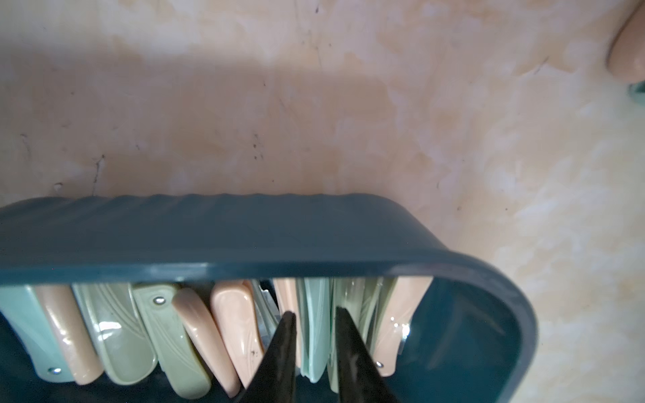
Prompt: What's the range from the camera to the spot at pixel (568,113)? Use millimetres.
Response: The spot at pixel (568,113) sits about 111 millimetres away.

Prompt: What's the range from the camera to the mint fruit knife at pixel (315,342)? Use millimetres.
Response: The mint fruit knife at pixel (315,342) sits about 122 millimetres away.

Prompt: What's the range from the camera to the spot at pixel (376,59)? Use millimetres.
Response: The spot at pixel (376,59) sits about 97 millimetres away.

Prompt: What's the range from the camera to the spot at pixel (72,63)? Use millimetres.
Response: The spot at pixel (72,63) sits about 93 millimetres away.

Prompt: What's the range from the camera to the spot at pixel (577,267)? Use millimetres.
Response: The spot at pixel (577,267) sits about 153 millimetres away.

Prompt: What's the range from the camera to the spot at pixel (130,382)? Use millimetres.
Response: The spot at pixel (130,382) sits about 130 millimetres away.

